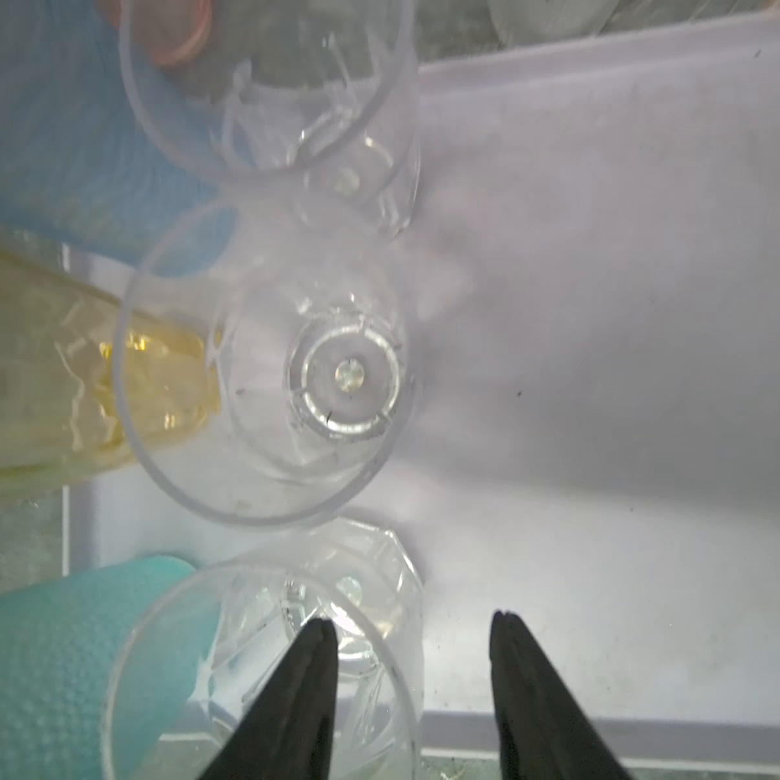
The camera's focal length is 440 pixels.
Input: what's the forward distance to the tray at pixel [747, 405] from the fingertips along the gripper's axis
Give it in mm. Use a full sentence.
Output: Looking down the gripper's axis, the fingertips are behind the tray at pixel [747, 405] by 91mm.
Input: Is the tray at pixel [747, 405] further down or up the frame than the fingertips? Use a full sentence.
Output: The tray at pixel [747, 405] is further up in the frame.
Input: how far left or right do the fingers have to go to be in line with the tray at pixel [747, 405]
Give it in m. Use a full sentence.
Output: To line the gripper up with the tray at pixel [747, 405], it needs to move 0.14m to the right.
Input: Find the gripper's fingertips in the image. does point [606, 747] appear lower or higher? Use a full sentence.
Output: Point [606, 747] is lower in the image.
